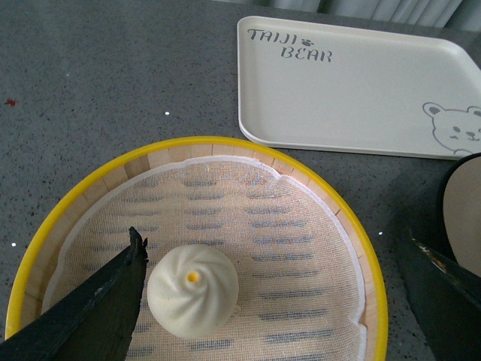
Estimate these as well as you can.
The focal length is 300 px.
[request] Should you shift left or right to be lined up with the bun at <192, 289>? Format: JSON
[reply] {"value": "left"}
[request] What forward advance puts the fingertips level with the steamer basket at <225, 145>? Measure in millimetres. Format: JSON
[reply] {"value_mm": 149}
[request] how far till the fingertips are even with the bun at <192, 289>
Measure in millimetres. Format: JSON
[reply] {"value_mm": 42}
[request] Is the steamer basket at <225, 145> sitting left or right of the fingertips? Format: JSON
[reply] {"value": "left"}
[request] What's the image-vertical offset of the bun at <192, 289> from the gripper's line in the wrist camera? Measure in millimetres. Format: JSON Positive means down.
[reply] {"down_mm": 69}
